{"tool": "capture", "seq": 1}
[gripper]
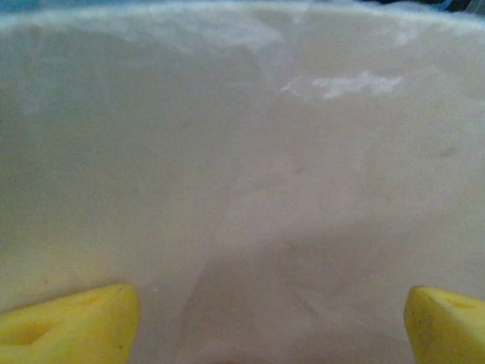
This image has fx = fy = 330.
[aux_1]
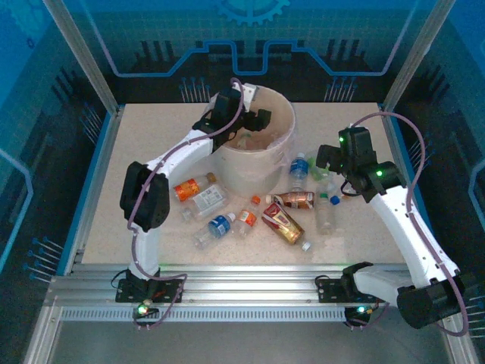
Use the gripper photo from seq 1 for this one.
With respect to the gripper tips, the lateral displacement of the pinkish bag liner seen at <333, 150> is 1.7 cm right.
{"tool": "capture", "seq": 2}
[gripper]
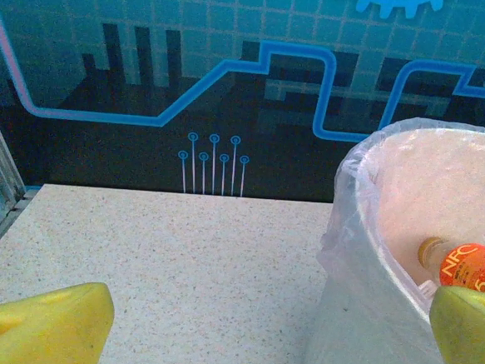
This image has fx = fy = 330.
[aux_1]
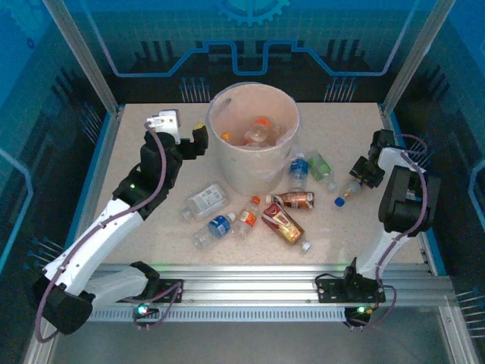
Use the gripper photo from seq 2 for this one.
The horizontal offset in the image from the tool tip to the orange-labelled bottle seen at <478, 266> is 16.8 cm right.
